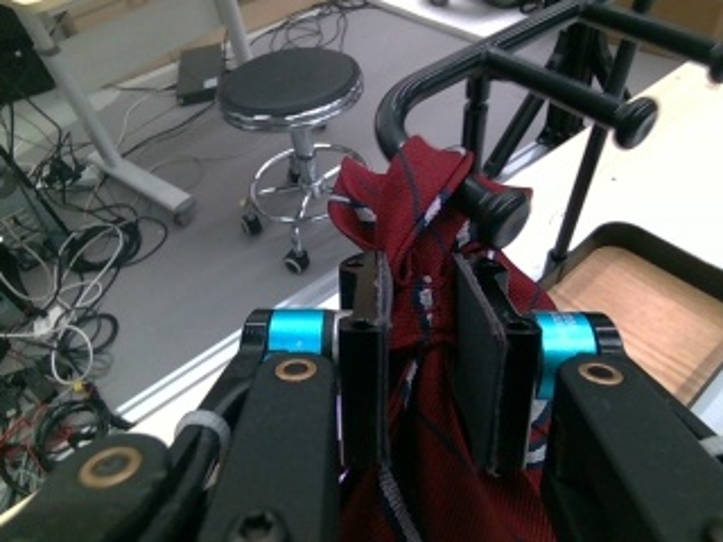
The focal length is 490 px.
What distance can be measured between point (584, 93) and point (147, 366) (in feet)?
3.933

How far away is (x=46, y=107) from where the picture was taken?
2.097 meters

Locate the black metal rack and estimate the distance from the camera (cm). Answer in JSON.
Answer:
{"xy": [527, 68], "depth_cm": 13.5}

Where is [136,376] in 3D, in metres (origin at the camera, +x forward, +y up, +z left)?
(1.136, -0.242, 0.517)

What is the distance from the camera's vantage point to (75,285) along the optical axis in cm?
133.2

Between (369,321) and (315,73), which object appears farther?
(315,73)

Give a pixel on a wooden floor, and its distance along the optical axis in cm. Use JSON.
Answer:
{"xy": [663, 306], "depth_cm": 28.5}

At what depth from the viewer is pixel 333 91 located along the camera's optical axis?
995mm

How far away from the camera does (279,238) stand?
1.381 m

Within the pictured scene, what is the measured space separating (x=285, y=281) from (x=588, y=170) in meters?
1.079

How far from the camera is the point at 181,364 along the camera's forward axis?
1.144m

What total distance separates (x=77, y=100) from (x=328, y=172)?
0.745m

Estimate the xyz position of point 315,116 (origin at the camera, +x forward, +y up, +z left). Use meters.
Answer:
(0.980, 0.309, 0.092)

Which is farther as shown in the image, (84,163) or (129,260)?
(84,163)

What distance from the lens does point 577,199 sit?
10.14 inches

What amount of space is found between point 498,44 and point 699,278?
222 millimetres

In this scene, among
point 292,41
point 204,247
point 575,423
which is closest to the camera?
point 575,423

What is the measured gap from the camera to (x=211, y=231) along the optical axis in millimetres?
1435

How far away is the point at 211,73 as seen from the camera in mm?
2032

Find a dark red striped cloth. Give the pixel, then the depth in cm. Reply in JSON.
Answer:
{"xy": [414, 226], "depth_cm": 9.8}
